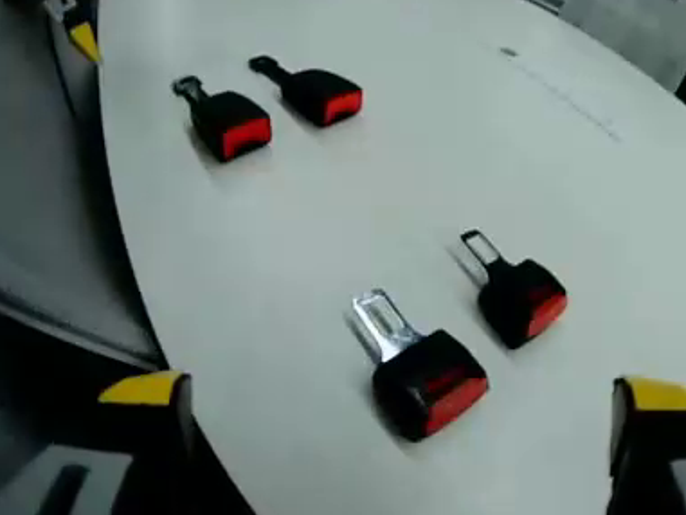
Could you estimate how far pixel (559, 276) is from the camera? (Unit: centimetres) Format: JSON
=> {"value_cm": 28.2}
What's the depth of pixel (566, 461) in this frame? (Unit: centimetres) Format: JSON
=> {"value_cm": 19.1}
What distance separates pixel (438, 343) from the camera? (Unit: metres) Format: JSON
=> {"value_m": 0.209}
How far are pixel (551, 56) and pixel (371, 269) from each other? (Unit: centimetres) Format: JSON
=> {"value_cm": 69.1}
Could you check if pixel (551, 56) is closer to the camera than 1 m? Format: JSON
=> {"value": true}
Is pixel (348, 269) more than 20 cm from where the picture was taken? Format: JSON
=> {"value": true}
